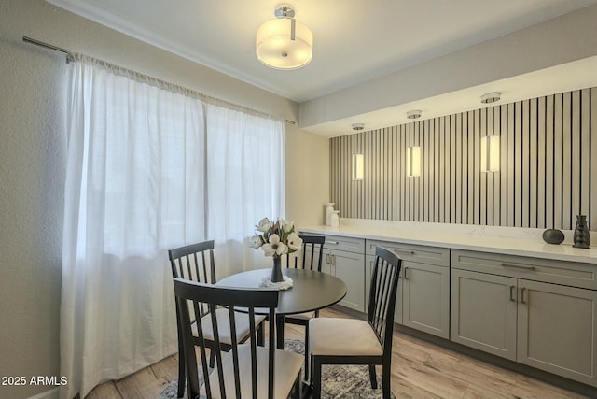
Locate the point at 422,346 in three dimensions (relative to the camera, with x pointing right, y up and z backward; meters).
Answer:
(1.13, -1.34, -2.49)

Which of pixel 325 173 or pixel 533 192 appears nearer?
pixel 533 192

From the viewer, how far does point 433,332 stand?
2463 mm

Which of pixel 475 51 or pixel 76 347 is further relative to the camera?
pixel 475 51

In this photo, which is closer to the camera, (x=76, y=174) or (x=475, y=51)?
(x=76, y=174)

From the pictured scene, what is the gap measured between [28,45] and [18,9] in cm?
19

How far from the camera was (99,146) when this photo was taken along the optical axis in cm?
187

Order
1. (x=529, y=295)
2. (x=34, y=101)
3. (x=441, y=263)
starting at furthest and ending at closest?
(x=441, y=263), (x=529, y=295), (x=34, y=101)

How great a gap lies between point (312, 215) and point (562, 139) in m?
2.60

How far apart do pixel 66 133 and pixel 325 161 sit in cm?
292

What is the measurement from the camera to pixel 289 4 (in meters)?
1.75

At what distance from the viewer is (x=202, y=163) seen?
2.49 metres

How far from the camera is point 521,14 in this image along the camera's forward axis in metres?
1.86

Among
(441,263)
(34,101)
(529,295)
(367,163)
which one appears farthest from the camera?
(367,163)

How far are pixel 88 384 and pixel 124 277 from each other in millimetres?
678

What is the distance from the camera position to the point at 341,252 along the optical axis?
3.14m

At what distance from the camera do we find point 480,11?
1831 millimetres

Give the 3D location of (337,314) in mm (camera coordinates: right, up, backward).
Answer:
(444, -1316, -3127)

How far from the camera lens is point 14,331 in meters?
1.60

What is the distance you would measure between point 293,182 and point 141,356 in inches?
89.3

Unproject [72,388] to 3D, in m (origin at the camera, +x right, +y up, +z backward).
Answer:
(-1.45, -1.21, -1.75)

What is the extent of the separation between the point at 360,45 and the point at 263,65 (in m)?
0.92

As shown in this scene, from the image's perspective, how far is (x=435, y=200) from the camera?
10.1 feet
